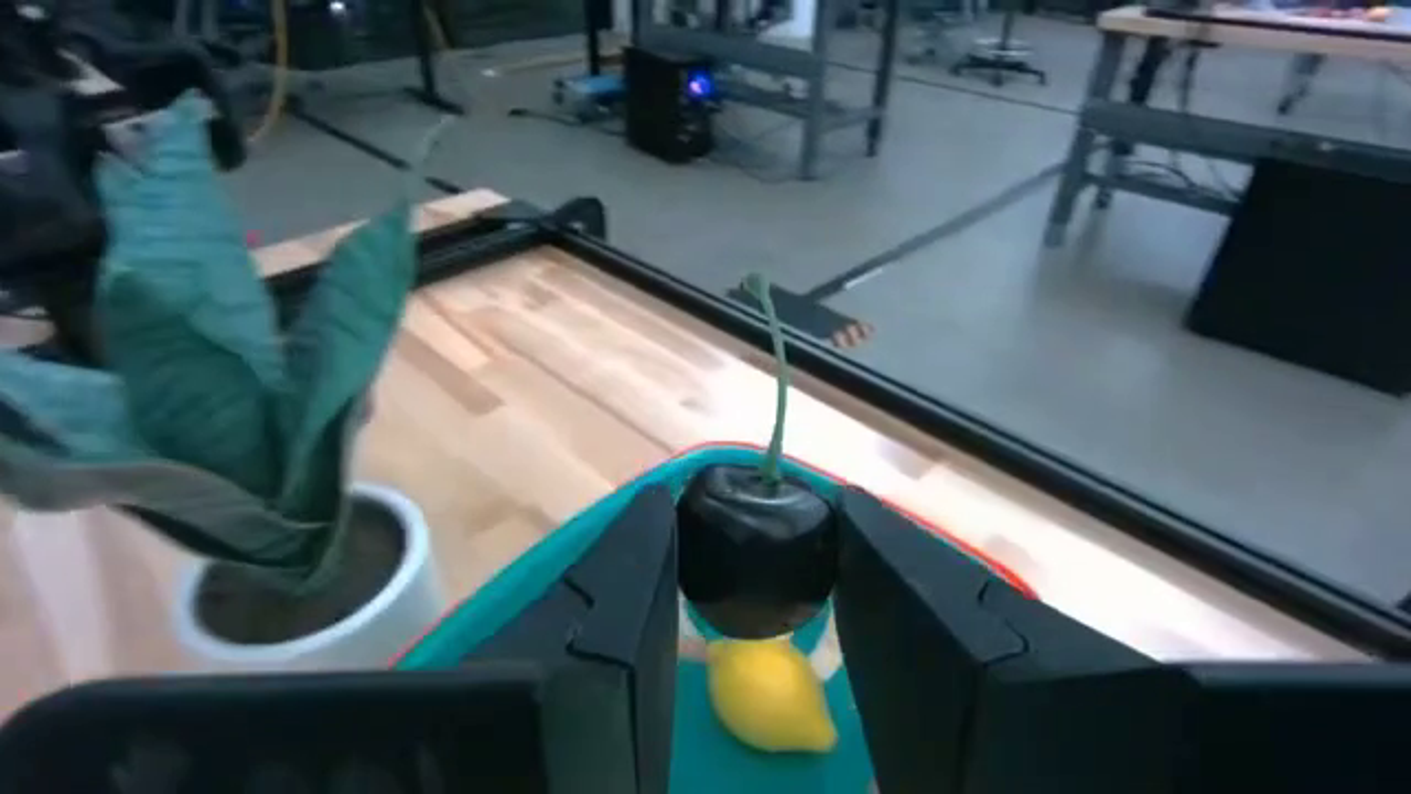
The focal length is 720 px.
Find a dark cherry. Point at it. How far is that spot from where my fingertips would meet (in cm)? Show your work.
Where the fingertips would meet: at (773, 518), depth ≈ 10.9 cm
Dark cherry: at (757, 530), depth ≈ 9.9 cm
Ahead = object depth − fingertip depth = 9.9 − 10.9 = -1.0 cm
Right of the fingertips ≈ -0.3 cm
Down from the fingertips ≈ 0.0 cm
Straight-line distance = √(ahead² + right² + down²) = √((-1.0)² + (-0.3)² + 0.0²) = 1.0 cm
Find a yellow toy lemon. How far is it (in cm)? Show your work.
Position in the image: (766, 691)
Edges: (710, 698), (823, 693)
Span in pixels = √((823 − 710)² + (698 − 693)²) = 113 px
True span ≈ 4.7 cm
Distance = focal length × true span / span in pixels = 720 × 4.7 / 113 = 29.9 cm
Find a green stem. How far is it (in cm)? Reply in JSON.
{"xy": [772, 475], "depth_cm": 10.8}
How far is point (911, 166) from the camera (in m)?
3.250
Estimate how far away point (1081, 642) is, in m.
0.061
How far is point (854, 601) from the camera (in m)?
0.088
